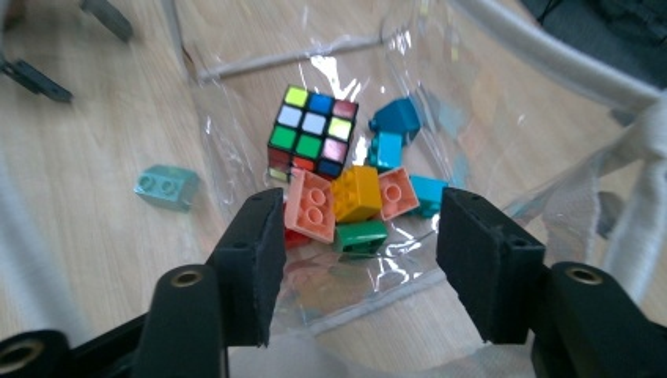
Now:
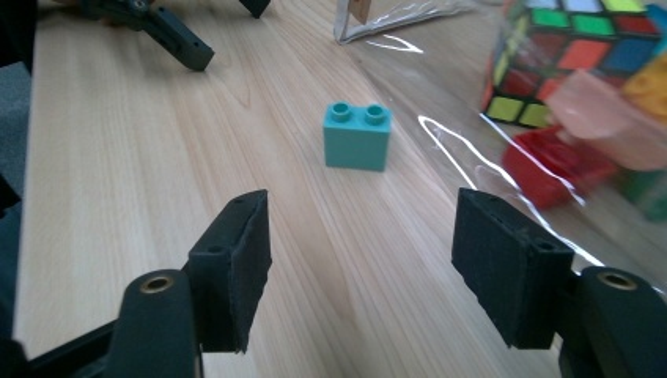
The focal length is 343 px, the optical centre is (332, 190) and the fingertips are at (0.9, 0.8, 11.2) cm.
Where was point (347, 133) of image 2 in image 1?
[150, 196]
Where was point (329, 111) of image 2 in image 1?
[140, 178]
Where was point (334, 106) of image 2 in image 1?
[140, 177]
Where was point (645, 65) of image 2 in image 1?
[341, 175]
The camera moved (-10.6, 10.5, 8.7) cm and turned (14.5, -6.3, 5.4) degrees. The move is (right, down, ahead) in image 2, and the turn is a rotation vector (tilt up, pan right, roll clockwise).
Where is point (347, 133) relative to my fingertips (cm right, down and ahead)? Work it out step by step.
Same point in image 1: (150, 196)
Lens distortion: small
With the camera's turn undone = (150, 196) rotated by (-14.5, 6.3, -5.4) degrees = (195, 298)
Shift in y = 298 - 133 = 165 px
Pixels from centre = 298 - 190 = 108 px
Depth = (focal length · move down - pixels from centre · move ahead) / shift = (343 · 10.5 - 108 · 8.7) / 165 = (3601.5 - 939.6) / 165 = 2661.9 / 165 = 16.1 cm
Right of the camera = (x - centre x) · depth / focal length = (347 - 332) · 16.1 / 343 = 0.7 cm
Down from the camera = (y - centre y) · depth / focal length = (133 - 190) · 16.1 / 343 = -2.7 cm
From the fingertips = (right, down, depth) - fingertips = (0.7, -2.7, 16.1) - (0.9, 0.8, 11.2) = (-0.2, -3.5, 4.9) cm
Between the fingers? no
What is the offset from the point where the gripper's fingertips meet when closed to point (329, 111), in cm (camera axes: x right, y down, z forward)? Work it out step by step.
Same point in image 1: (140, 178)
Lens distortion: small
With the camera's turn undone = (140, 178) rotated by (-14.5, 6.3, -5.4) degrees = (186, 280)
Shift in y = 280 - 111 = 169 px
Pixels from centre = 280 - 190 = 90 px
Depth = (focal length · move down - pixels from centre · move ahead) / shift = (343 · 10.5 - 90 · 8.7) / 169 = (3601.5 - 783) / 169 = 2818.5 / 169 = 16.7 cm
Right of the camera = (x - centre x) · depth / focal length = (329 - 332) · 16.7 / 343 = -0.1 cm
Down from the camera = (y - centre y) · depth / focal length = (111 - 190) · 16.7 / 343 = -3.8 cm
From the fingertips = (right, down, depth) - fingertips = (-0.1, -3.8, 16.7) - (0.9, 0.8, 11.2) = (-1.0, -4.6, 5.5) cm
Between the fingers? no
